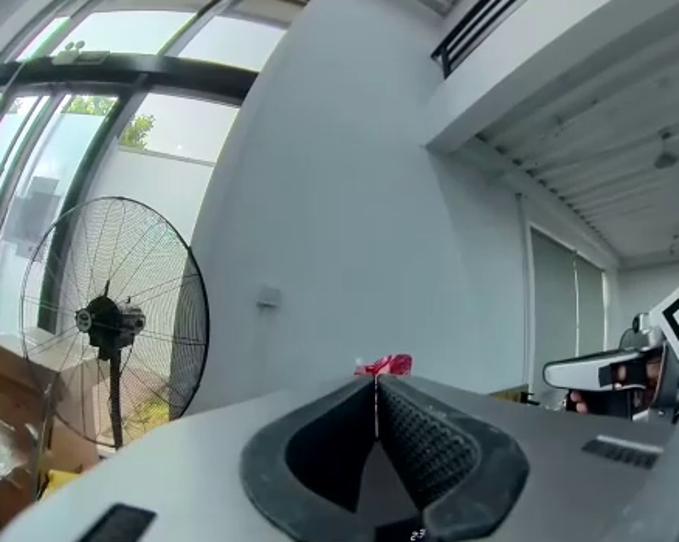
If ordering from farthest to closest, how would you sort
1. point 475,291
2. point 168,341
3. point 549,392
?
point 549,392
point 475,291
point 168,341

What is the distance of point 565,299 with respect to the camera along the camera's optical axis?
217.3cm

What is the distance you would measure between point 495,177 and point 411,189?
999 mm

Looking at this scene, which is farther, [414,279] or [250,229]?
[414,279]

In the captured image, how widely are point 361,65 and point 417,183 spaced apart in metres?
1.023

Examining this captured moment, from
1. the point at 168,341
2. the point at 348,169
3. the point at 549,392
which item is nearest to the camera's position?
the point at 168,341

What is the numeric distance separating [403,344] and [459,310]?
46.2 cm

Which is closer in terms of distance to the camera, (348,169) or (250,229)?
(250,229)

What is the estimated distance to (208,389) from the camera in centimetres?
88.0

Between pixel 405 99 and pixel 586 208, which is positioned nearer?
pixel 405 99

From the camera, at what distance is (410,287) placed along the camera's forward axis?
1240mm

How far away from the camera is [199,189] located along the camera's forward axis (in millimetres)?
1251

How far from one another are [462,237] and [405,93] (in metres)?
1.190

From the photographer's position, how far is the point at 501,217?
1.638 metres

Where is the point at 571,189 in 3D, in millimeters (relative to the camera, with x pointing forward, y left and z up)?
(1728, -2484, 891)

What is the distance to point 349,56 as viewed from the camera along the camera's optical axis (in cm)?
135.7

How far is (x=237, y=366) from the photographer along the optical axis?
93.3 cm

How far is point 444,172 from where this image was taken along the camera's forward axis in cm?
146.5

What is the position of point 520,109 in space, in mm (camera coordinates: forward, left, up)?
(1138, -1232, 1151)

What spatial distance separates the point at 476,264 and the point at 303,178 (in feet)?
4.103

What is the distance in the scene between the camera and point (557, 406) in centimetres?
187.9

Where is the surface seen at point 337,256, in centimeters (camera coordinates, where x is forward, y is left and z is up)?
(113.5, 1.2, 7.2)

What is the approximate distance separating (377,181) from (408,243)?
40.0cm
